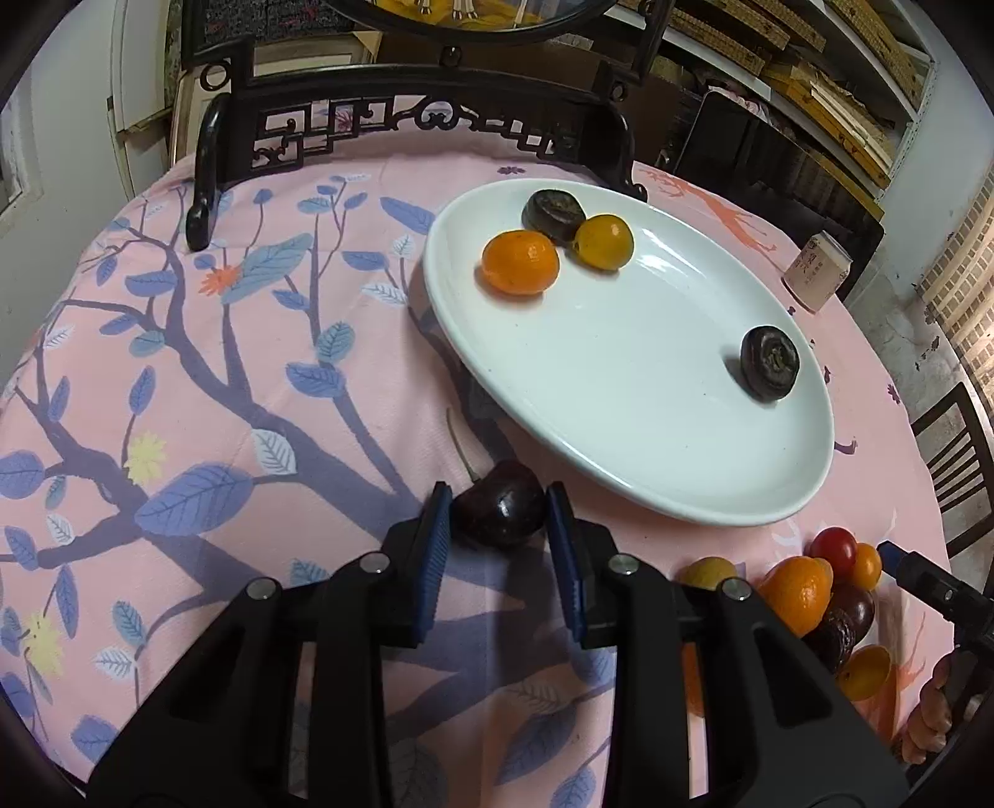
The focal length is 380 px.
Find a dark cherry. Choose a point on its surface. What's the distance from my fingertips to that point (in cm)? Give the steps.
Where the fingertips would meet: at (495, 493), depth ≈ 13.1 cm
Dark cherry: at (501, 511), depth ≈ 11.1 cm
Ahead = object depth - fingertip depth = 11.1 - 13.1 = -2.0 cm
Right of the fingertips ≈ 0.2 cm
Down from the fingertips ≈ 0.1 cm
Straight-line distance = sqrt(ahead^2 + right^2 + down^2) = sqrt((-2.0)^2 + 0.2^2 + 0.1^2) = 2.0 cm
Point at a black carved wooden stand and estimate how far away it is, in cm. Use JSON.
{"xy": [397, 119], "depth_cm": 24.0}
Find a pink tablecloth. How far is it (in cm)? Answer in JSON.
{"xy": [261, 398], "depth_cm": 13.4}
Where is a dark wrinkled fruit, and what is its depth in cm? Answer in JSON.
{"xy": [554, 214], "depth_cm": 21.8}
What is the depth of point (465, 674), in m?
0.096
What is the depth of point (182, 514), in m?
0.100
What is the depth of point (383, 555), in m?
0.081
